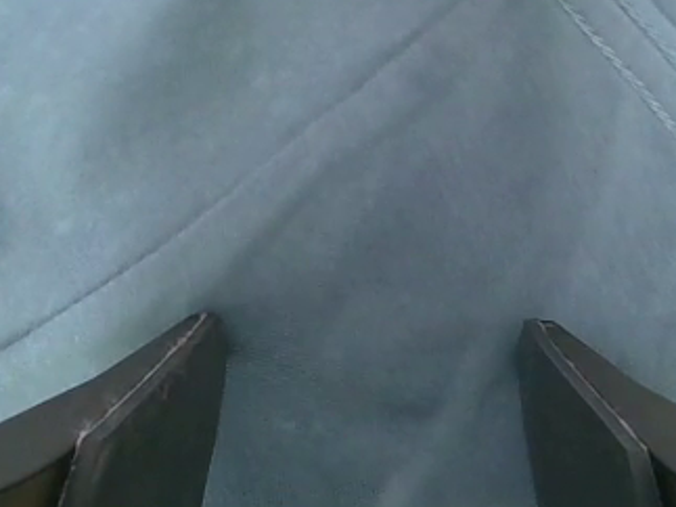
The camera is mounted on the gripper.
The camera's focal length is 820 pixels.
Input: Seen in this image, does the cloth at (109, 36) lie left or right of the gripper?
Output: left
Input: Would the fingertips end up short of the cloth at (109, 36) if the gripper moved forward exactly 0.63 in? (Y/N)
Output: Y
